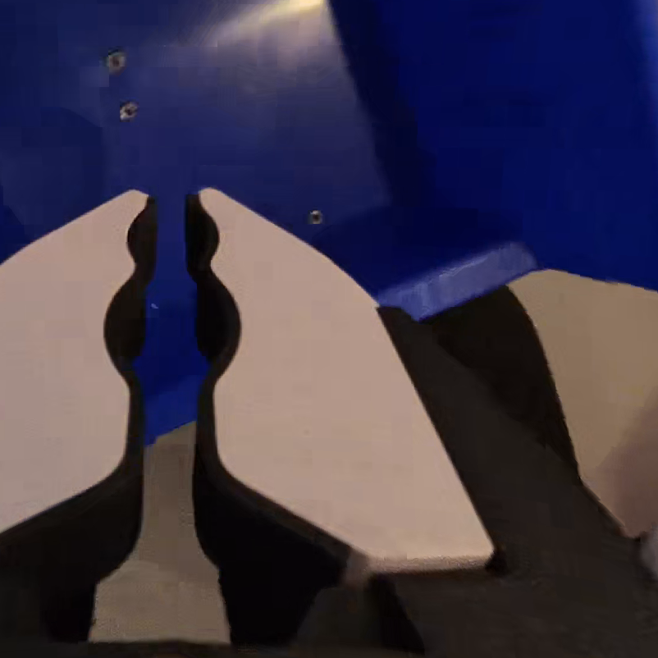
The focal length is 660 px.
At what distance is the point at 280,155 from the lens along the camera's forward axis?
22.8 centimetres

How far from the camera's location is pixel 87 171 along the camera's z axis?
209 mm

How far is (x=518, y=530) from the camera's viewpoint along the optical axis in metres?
0.08

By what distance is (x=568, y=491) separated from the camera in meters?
0.08

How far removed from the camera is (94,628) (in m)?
0.30

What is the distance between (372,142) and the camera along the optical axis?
0.774 feet
